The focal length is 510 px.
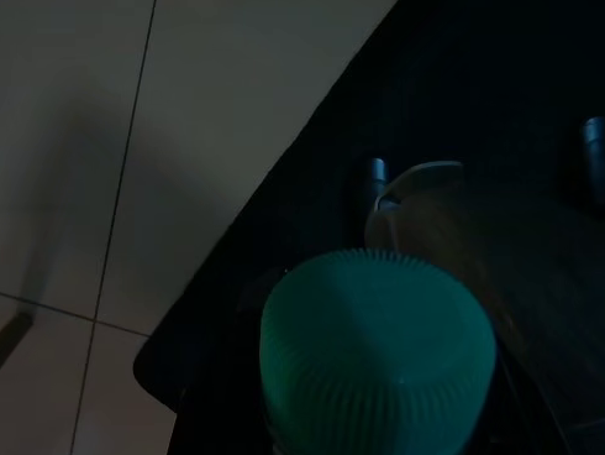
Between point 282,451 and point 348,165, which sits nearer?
point 282,451

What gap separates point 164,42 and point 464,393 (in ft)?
2.08

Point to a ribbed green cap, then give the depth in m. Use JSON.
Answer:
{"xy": [377, 364], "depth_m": 0.061}

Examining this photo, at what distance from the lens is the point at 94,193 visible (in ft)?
2.21

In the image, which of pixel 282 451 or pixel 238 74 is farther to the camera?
pixel 238 74

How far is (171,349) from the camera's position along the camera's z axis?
71.7 cm

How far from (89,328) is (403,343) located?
73.9 cm

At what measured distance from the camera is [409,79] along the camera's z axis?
0.59m

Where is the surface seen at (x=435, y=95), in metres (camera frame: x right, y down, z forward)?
(0.160, -0.157, 0.589)

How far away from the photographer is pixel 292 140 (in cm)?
62.3

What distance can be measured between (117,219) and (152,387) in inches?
9.94

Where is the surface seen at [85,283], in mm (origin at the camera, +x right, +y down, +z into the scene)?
(-300, 78, 703)

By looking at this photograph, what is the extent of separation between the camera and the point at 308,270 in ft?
0.24

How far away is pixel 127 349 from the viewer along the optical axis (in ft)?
2.37

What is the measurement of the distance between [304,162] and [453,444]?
575mm

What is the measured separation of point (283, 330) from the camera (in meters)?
0.07

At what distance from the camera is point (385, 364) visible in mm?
61
